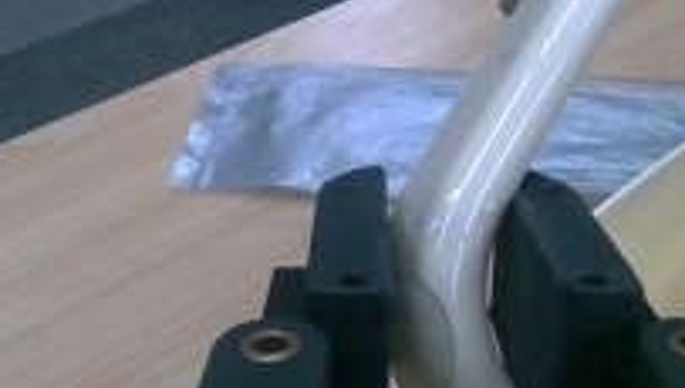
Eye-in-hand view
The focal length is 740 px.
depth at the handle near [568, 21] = 0.095 metres
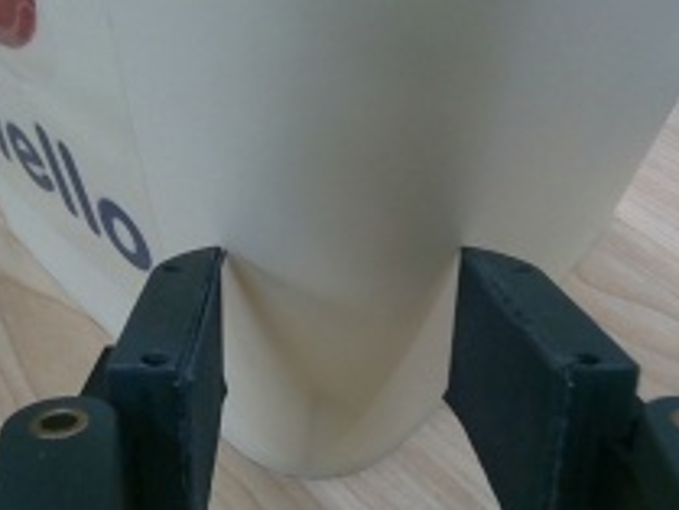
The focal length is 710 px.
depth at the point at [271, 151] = 0.079 metres
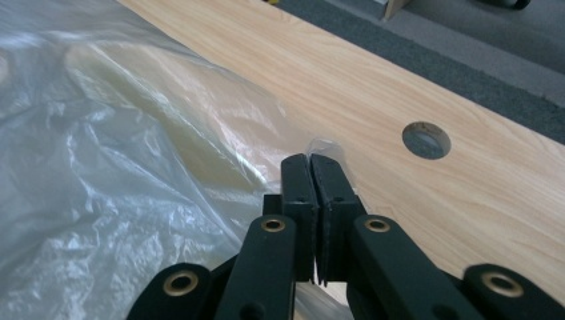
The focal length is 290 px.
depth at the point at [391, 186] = 0.275 metres
